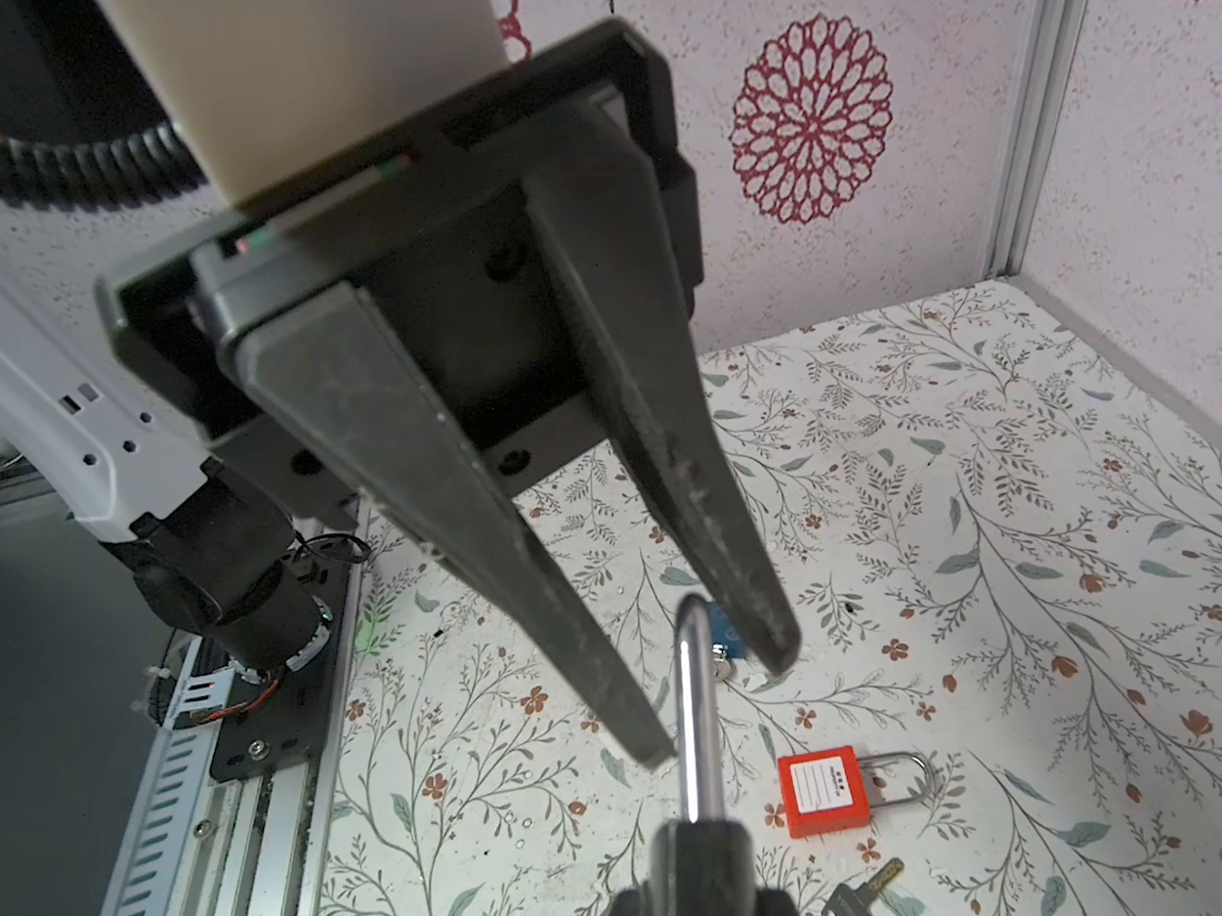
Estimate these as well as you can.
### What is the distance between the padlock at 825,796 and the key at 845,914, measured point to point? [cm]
5.6 centimeters

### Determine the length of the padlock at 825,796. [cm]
9.3 centimeters

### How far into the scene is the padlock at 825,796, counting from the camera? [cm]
36.8 centimeters

